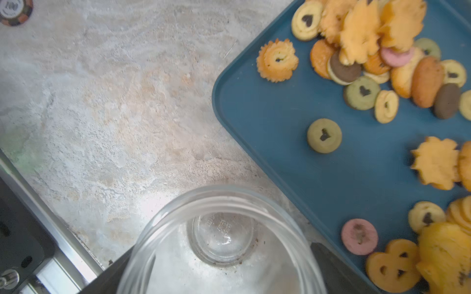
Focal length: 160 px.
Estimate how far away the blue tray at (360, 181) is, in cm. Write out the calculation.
Real size: about 21.7 cm
Opposite edges: (254, 39), (417, 201)
Apparent size = sqrt((417 - 254)^2 + (201 - 39)^2) = 230 px
Depth = focal length * real size / apparent size = 160 * 21.7 / 230 = 15.1 cm
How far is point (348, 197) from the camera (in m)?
0.159
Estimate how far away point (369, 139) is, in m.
0.165
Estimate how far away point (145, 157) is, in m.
0.169
